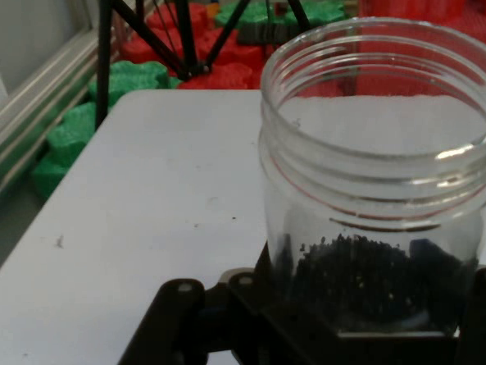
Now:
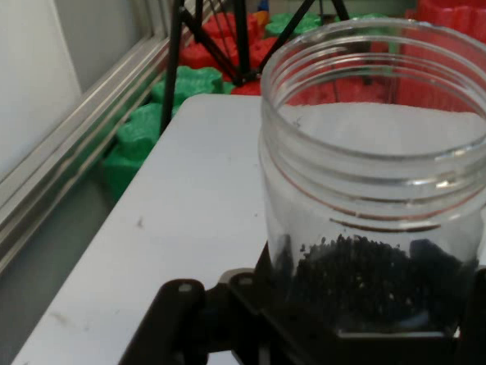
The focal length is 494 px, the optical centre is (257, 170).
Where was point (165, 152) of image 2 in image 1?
[97, 155]
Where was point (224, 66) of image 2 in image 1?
[167, 59]
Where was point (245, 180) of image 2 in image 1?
[187, 183]
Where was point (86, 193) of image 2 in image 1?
[20, 205]
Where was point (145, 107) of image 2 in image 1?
[81, 107]
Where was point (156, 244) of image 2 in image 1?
[80, 264]
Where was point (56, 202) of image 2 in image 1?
out of view
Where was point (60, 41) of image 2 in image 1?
out of view
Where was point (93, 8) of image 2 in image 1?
[17, 0]
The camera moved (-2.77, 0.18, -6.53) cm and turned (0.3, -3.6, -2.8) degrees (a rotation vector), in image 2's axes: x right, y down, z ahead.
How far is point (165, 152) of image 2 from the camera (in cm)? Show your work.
In image 1: (97, 155)
Lens distortion: small
Without the rotation = (97, 155) rotated by (-0.3, 3.6, 2.8) degrees = (132, 151)
Parallax in x = 132 - 165 = -33 px
Pixels from centre = 132 - 257 = -125 px
Depth = (focal length * move right - pixels from centre * move ahead) / parallax = (494 * (-2.77) - (-125) * (-6.53)) / (-33) = (-1368.38 - 816.25) / (-33) = -2184.63 / (-33) = 66.2 cm
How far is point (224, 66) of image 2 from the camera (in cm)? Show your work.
In image 1: (167, 59)
Lens distortion: small
Without the rotation = (167, 59) rotated by (-0.3, 3.6, 2.8) degrees = (204, 59)
Parallax in x = 204 - 224 = -20 px
Pixels from centre = 204 - 257 = -53 px
Depth = (focal length * move right - pixels from centre * move ahead) / parallax = (494 * (-2.77) - (-53) * (-6.53)) / (-20) = (-1368.38 - 346.09) / (-20) = -1714.47 / (-20) = 85.7 cm
